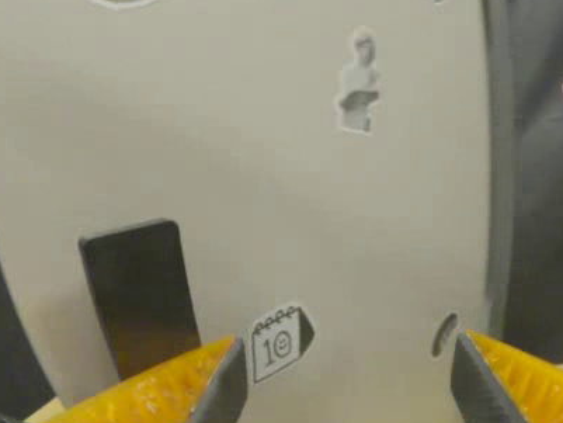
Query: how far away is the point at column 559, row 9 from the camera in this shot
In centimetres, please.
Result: The depth is 68.0 cm.
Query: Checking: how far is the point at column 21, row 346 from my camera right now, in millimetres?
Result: It's about 996 mm away.
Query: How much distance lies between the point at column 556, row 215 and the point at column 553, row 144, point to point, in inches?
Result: Best guess: 6.3 in.
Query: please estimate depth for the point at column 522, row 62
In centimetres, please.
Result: Approximately 73.2 cm.
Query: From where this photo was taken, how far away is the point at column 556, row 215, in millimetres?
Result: 777 mm.
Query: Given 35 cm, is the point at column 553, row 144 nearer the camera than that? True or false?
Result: false
